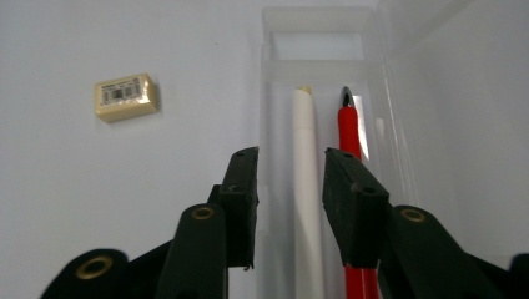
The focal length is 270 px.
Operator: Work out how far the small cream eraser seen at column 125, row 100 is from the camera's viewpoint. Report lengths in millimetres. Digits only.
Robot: 160
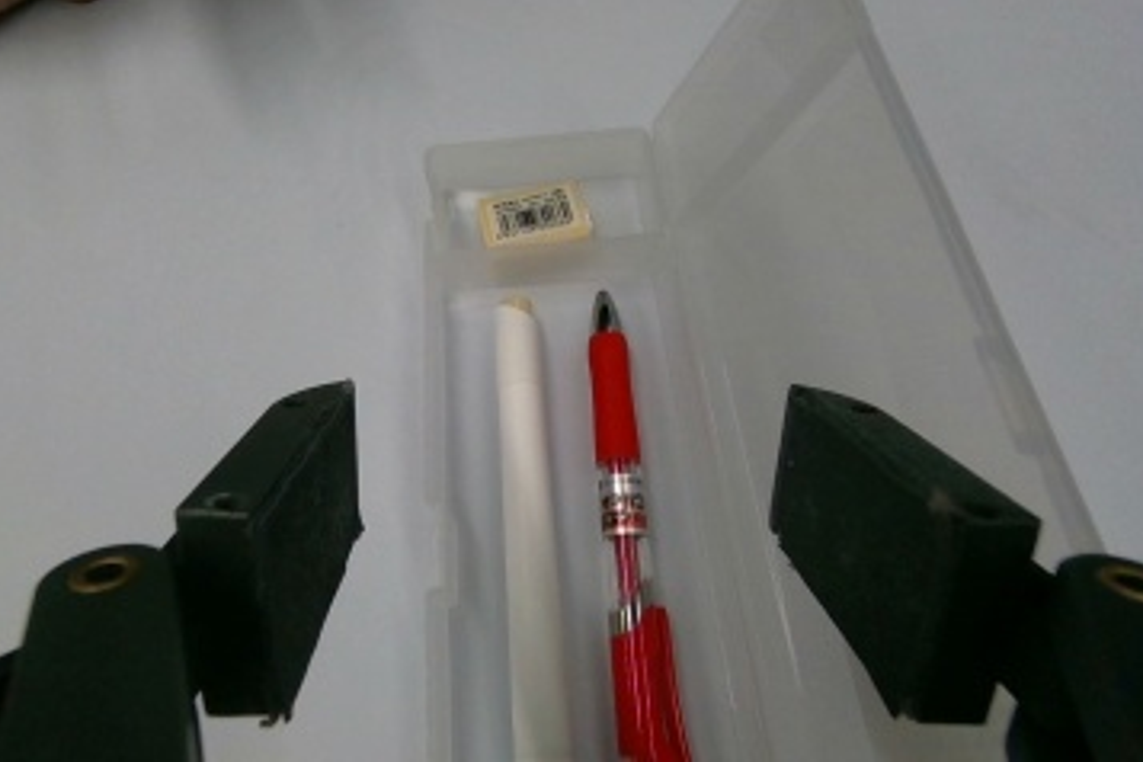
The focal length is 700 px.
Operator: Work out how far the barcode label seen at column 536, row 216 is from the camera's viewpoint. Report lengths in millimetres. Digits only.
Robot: 214
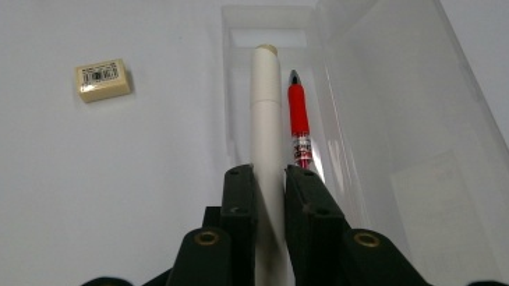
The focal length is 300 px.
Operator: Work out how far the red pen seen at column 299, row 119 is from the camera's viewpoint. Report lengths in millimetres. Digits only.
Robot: 201
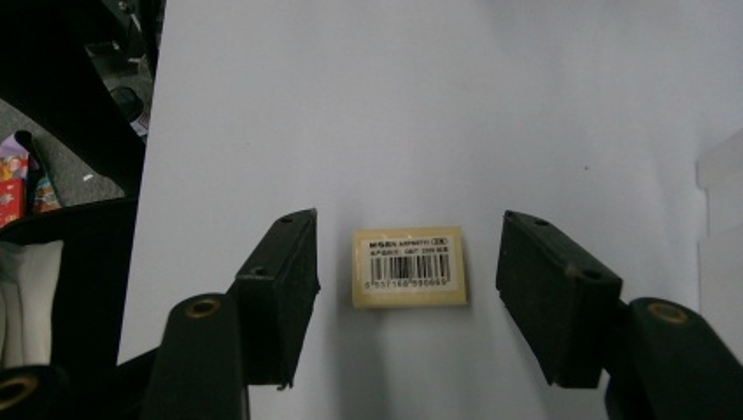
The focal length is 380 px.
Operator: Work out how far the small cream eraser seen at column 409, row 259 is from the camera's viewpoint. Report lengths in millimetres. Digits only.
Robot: 111
